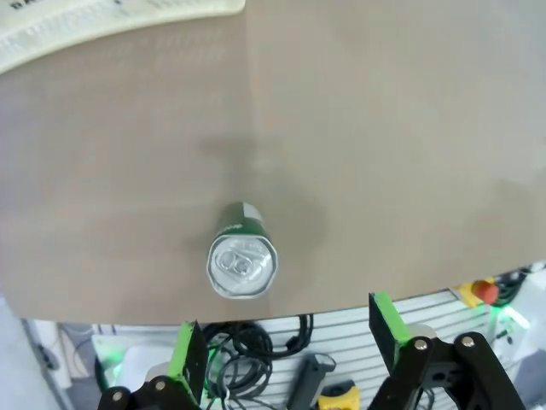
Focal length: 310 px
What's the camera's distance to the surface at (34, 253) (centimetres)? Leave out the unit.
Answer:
29.7
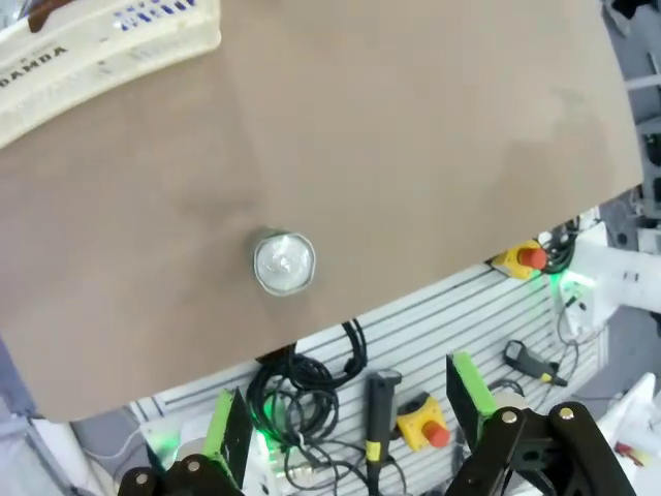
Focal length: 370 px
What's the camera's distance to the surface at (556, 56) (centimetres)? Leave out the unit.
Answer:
57.6
